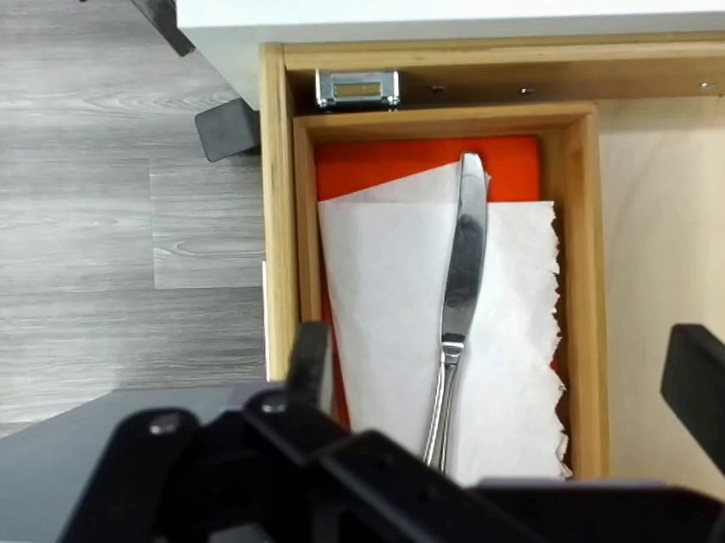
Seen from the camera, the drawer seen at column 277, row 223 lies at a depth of 0.307 m.
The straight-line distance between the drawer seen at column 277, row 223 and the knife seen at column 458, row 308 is 0.123 m.
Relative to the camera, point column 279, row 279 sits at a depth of 0.309 m.
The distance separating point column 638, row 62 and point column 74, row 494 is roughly 0.572 m.
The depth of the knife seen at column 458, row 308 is 0.365 m.
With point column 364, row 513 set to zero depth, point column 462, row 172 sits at 0.273 m.
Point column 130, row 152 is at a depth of 1.154 m.
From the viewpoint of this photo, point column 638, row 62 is 0.287 m away.
